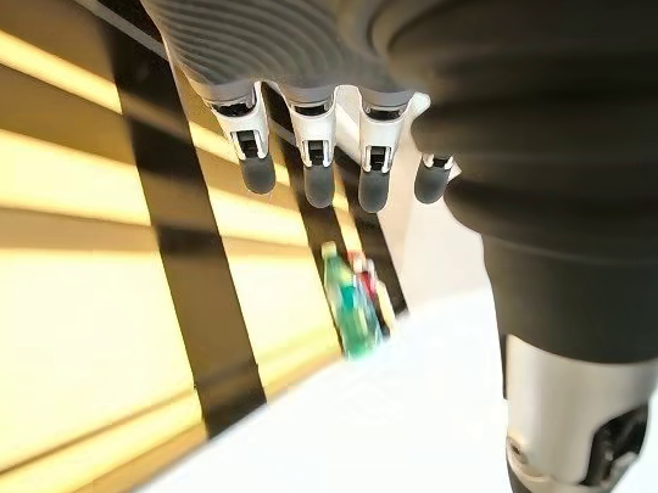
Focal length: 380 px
What distance separates pixel (x=321, y=104) from pixel (x=439, y=74)? Measure in centimeters. No need to be exact.
9 centimetres

How far does pixel (x=548, y=263) lie from the point of view of this shot? Measure in centimeters. No need to be exact.
6 centimetres

So is pixel (x=439, y=74) further from the camera than 4 centimetres, would you say?
yes

